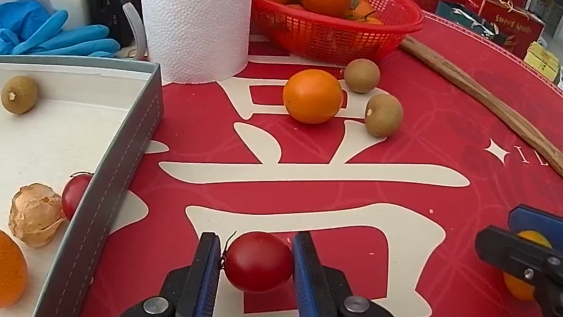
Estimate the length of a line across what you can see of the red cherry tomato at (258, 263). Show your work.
Actual span ≈ 2.2 cm
Opposite edges: (257, 231), (259, 294)
Apparent span = √((259 − 257)² + (294 − 231)²) = 63 px
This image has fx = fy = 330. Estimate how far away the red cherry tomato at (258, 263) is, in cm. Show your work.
Distance = focal length × actual span ÷ apparent span = 330 × 2.2 ÷ 63 = 11.5 cm
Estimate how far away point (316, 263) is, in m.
0.098
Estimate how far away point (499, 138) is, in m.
0.214
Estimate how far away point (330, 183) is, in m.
0.171
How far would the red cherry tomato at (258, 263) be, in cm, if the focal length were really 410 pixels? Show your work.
Distance = focal length × actual span ÷ apparent span = 410 × 2.2 ÷ 63 = 14.3 cm
